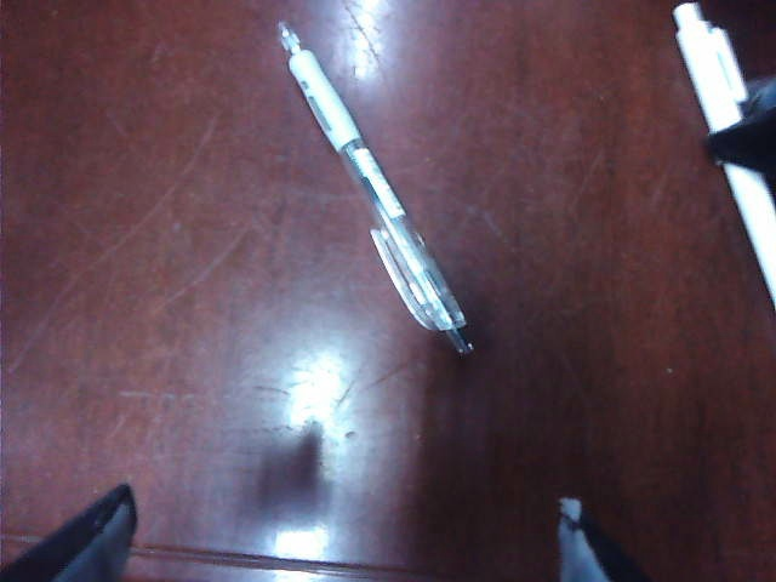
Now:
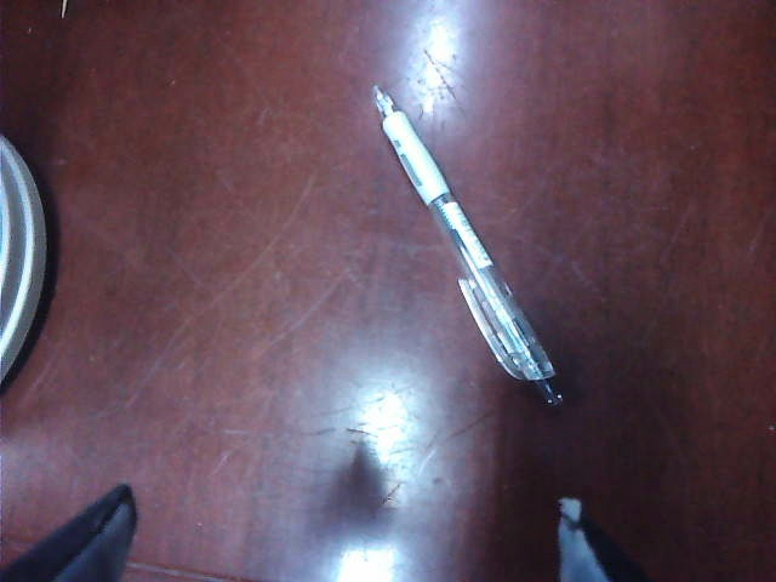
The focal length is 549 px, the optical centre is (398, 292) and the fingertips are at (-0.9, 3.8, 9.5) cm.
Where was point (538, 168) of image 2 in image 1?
[451, 116]
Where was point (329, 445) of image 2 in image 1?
[236, 404]
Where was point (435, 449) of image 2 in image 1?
[348, 402]
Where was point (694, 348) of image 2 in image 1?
[598, 295]
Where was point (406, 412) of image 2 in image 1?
[318, 367]
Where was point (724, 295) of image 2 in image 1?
[628, 243]
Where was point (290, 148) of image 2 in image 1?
[188, 88]
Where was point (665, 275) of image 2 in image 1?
[572, 225]
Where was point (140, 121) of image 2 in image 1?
[15, 56]
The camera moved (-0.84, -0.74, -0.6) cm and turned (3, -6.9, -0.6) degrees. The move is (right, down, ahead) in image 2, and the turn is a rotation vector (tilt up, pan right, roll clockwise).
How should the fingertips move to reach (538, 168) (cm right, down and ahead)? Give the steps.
Same point in image 1: (451, 116)
Lens distortion: small
Without the rotation = (451, 116) rotated by (-3, 6.9, 0.6) degrees = (519, 145)
Disparity in y = 145 − 168 = -23 px
Pixels from centre = 145 − 292 = -147 px
Depth = (focal length × move down − pixels from centre × move ahead) ÷ disparity = (549 × (-0.74) − (-147) × (-0.6)) ÷ (-23) = (-406.26 − 88.2) ÷ (-23) = -494.46 ÷ (-23) = 21.5 cm
Right of the camera = (x − centre x) × depth ÷ focal length = (538 − 398) × 21.5 ÷ 549 = 5.5 cm
Down from the camera = (y − centre y) × depth ÷ focal length = (168 − 292) × 21.5 ÷ 549 = -4.9 cm
Offset = (right, down, depth) − fingertips = (5.5, -4.9, 21.5) − (-0.9, 3.8, 9.5) = (6.4, -8.7, 12.0) cm
Between the fingers? no
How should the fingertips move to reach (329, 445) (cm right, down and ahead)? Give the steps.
Same point in image 1: (236, 404)
Lens distortion: small
Without the rotation = (236, 404) rotated by (-3, 6.9, 0.6) degrees = (303, 429)
Disparity in x = 303 − 329 = -26 px
Pixels from centre = 303 − 398 = -95 px
Depth = (focal length × move right − pixels from centre × move ahead) ÷ disparity = (549 × (-0.84) − (-95) × (-0.6)) ÷ (-26) = (-461.16 − 57) ÷ (-26) = -518.16 ÷ (-26) = 19.9 cm
Right of the camera = (x − centre x) × depth ÷ focal length = (329 − 398) × 19.9 ÷ 549 = -2.5 cm
Down from the camera = (y − centre y) × depth ÷ focal length = (445 − 292) × 19.9 ÷ 549 = 5.5 cm
Offset = (right, down, depth) − fingertips = (-2.5, 5.5, 19.9) − (-0.9, 3.8, 9.5) = (-1.6, 1.7, 10.4) cm
Between the fingers? no
